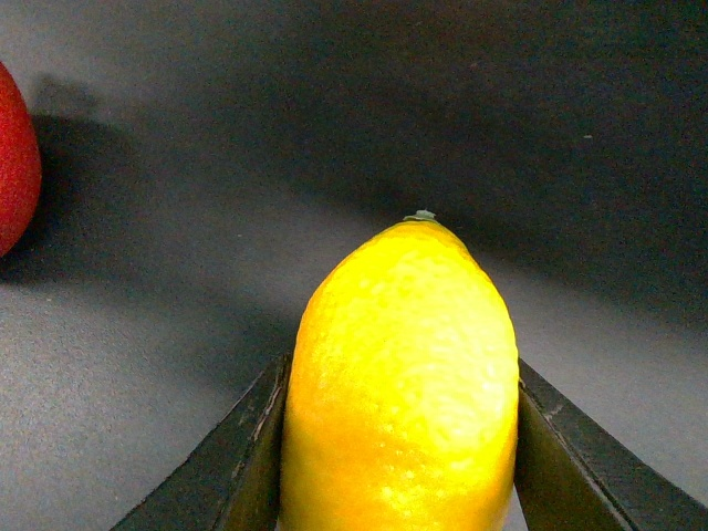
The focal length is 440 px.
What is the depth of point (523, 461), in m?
0.081
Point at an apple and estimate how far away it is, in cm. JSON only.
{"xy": [12, 154], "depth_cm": 12.4}
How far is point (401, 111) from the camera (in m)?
0.175
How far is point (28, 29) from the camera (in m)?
0.174
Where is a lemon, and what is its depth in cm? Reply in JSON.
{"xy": [399, 376], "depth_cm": 7.2}
